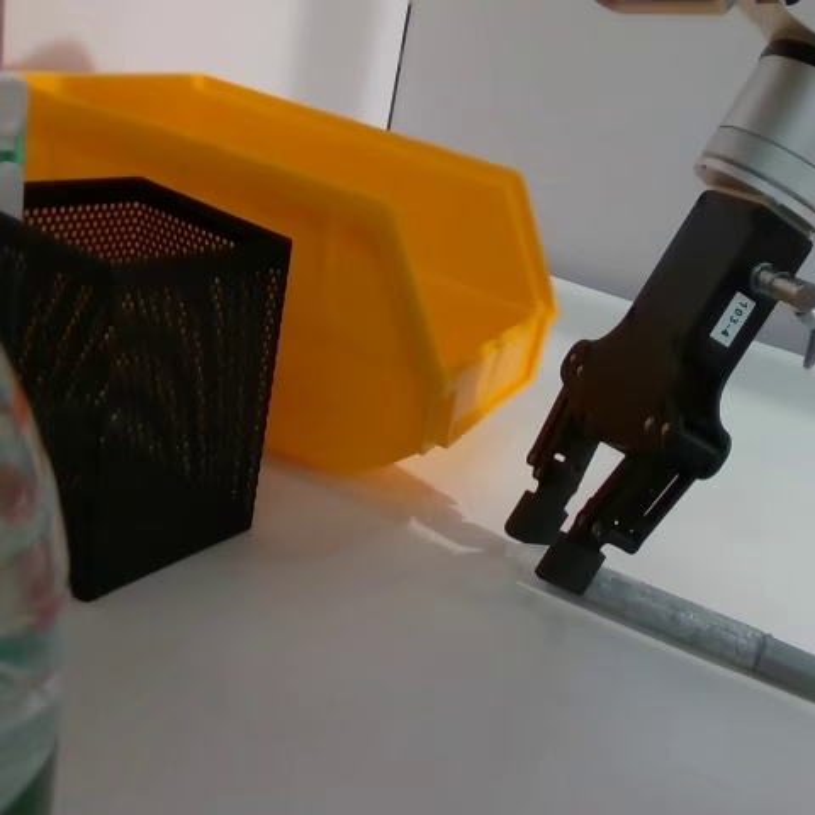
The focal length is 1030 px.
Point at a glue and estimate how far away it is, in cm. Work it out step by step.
Location: (713, 623)
Opposite edges: (708, 661), (726, 617)
Apparent size = √((726 − 708)² + (661 − 617)²) = 48 px
Real size ≈ 1.7 cm
Distance from the camera = focal length × real size ÷ apparent size = 1030 × 1.7 ÷ 48 = 36.5 cm
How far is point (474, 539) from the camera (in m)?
0.407
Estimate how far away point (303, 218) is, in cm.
38.3
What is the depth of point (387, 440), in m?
0.404
